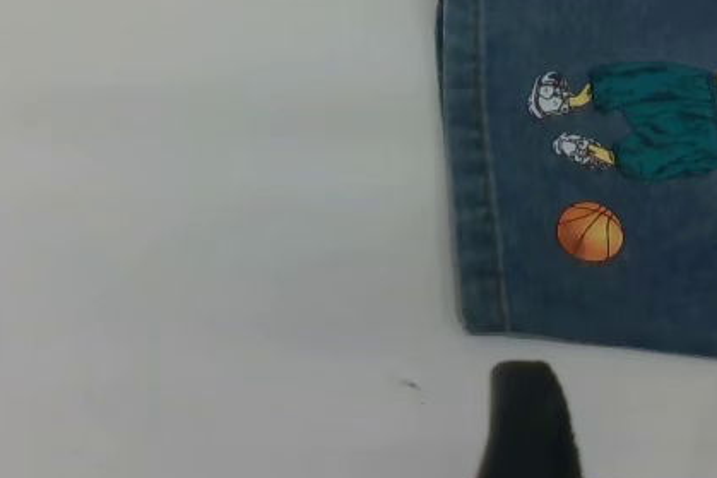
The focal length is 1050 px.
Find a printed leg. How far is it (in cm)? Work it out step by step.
Pixel: (587, 151)
Endpoints: (558, 138), (612, 165)
Span in the image = sqrt((612 - 558)**2 + (165 - 138)**2) = 60 px
Physical span ~ 2.7 cm
Distance = focal length * physical span / span in the image = 1050 * 2.7 / 60 = 47.2 cm
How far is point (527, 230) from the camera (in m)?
0.461
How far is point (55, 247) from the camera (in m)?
0.478
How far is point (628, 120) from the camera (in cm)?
48.1
